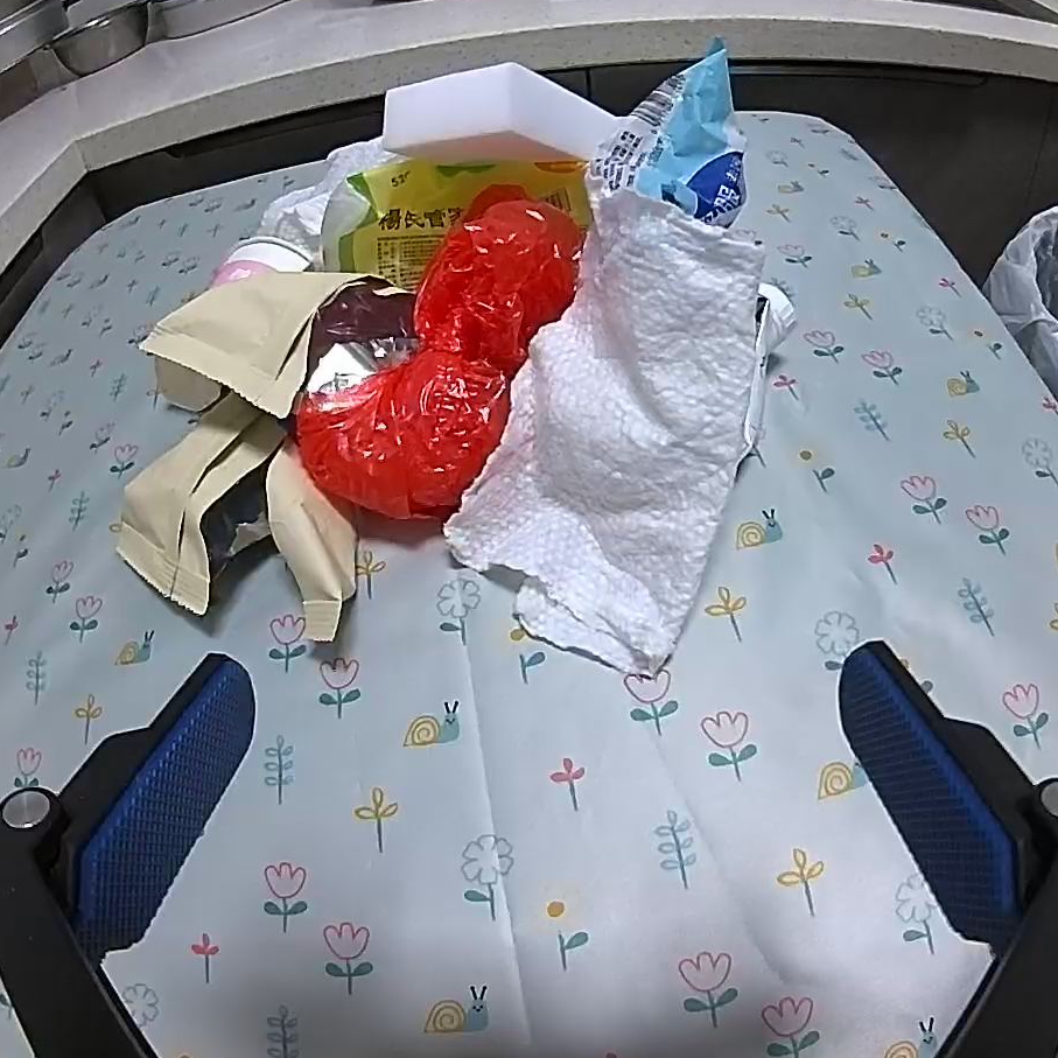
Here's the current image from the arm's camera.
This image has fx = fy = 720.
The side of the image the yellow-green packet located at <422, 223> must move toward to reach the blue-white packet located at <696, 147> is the right.
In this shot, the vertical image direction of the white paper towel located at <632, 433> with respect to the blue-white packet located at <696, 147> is down.
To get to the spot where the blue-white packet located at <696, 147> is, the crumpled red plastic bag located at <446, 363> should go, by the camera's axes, 9.8 cm to the right, 8.8 cm up and 0.1 cm back.
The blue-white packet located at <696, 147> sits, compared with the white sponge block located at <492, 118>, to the right in the photo.
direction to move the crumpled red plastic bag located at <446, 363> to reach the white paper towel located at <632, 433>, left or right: right
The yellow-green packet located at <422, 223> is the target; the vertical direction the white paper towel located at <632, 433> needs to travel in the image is up.
